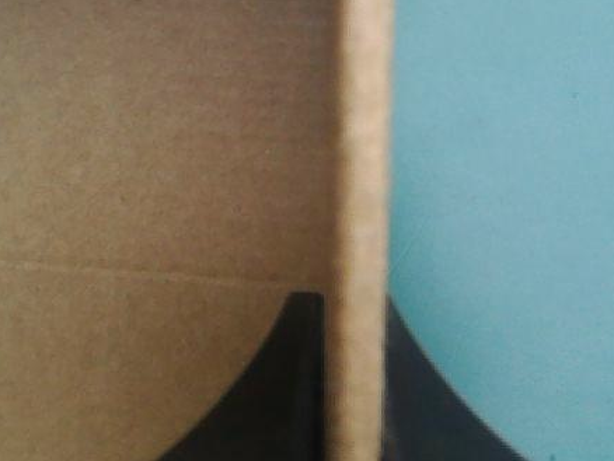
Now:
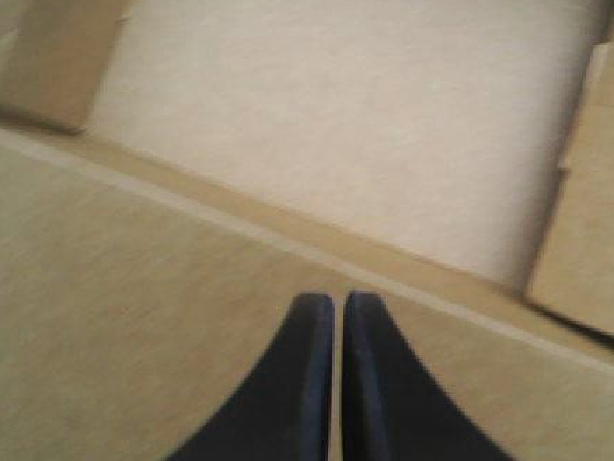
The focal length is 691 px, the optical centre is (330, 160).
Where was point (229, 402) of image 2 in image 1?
on the gripper
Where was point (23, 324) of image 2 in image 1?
out of view
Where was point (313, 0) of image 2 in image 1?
out of view
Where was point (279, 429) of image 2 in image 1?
on the gripper
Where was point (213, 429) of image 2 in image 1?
on the gripper
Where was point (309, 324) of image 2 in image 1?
on the gripper
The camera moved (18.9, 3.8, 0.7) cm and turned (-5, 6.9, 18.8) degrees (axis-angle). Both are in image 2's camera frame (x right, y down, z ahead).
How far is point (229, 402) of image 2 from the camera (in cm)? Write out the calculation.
Same point in image 1: it moves with the camera, so can't triangulate
Depth ≈ 8.4 cm
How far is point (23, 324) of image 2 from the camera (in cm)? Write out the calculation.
Same point in image 1: out of view, so can't triangulate
Depth ≈ 24.9 cm
